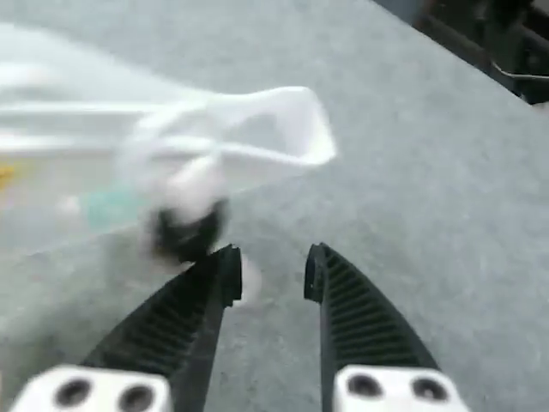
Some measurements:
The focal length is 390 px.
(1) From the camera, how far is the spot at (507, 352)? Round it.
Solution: 33 centimetres
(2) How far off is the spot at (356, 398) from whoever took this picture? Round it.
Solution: 7 centimetres
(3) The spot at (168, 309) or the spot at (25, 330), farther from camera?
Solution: the spot at (25, 330)
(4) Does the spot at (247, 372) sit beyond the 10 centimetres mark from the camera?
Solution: yes
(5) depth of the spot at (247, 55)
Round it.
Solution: 40 centimetres
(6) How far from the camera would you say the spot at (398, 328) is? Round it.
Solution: 9 centimetres
